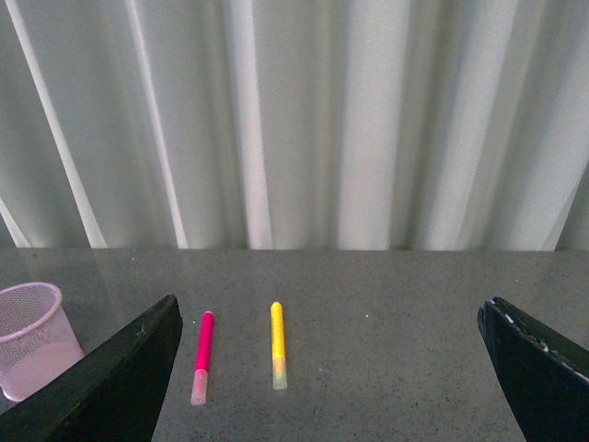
### Would advancing the gripper 0.4 m along its pointing direction carry the fingertips beyond the point level with the pink pen at 207,324?
A. Yes
B. No
A.

### Would a 0.53 m advance along the gripper axis move the fingertips beyond the level of the yellow marker at 279,354?
A. No
B. Yes
B.

### To close up the space between the gripper and the pink pen at 207,324, which way should the gripper move sideways?
A. right
B. left
B.

